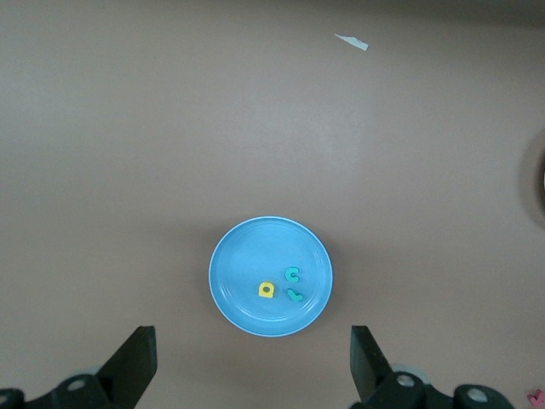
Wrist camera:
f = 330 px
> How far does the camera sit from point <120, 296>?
It's about 570mm away.
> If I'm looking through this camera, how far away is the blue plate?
It's roughly 548mm from the lens.
